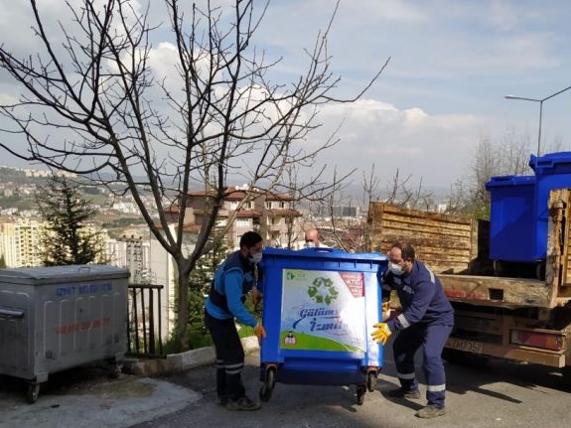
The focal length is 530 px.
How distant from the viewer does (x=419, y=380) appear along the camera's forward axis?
5.93m

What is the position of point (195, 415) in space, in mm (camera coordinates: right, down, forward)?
(-772, 1727, 4552)

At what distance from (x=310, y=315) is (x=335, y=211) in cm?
757

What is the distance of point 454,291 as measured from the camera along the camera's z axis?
17.2 ft

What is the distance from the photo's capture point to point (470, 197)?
19019 mm

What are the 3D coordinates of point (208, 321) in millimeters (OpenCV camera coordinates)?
(-697, 967, 4787)

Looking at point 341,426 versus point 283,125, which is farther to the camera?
point 283,125

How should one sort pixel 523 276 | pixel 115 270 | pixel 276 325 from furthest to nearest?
pixel 523 276, pixel 115 270, pixel 276 325

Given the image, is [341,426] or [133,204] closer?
[341,426]

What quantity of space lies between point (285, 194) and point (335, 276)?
295 centimetres

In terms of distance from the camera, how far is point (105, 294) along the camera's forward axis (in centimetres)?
522

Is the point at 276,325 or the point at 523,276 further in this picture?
the point at 523,276

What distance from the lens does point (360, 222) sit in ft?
34.0

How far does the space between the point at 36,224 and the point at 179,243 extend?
789 inches

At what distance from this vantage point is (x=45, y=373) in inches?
179

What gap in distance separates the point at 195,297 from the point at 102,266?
17.1 m

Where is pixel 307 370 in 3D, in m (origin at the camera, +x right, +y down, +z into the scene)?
(0.18, 1.28, 4.29)

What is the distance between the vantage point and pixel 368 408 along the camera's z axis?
488cm

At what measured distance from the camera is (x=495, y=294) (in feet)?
16.1

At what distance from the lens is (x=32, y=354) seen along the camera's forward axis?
4.48 metres

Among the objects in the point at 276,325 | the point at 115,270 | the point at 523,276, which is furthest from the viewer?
the point at 523,276

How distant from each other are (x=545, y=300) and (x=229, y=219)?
3666mm

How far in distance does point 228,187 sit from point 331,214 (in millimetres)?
5132
